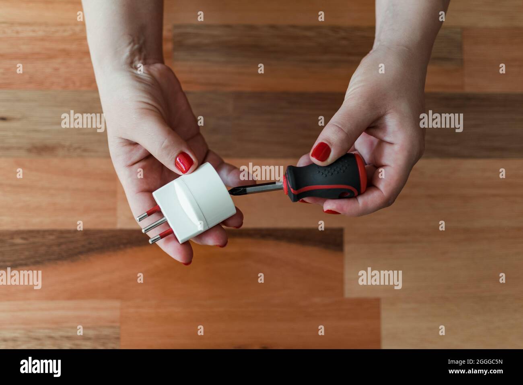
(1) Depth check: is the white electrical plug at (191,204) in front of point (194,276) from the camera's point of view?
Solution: yes
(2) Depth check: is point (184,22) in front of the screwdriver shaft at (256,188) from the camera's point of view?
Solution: no
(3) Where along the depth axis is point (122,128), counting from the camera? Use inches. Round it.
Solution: 22 inches
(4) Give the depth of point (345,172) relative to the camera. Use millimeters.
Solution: 523 millimeters
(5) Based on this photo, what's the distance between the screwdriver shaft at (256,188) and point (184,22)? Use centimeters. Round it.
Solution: 27 centimeters
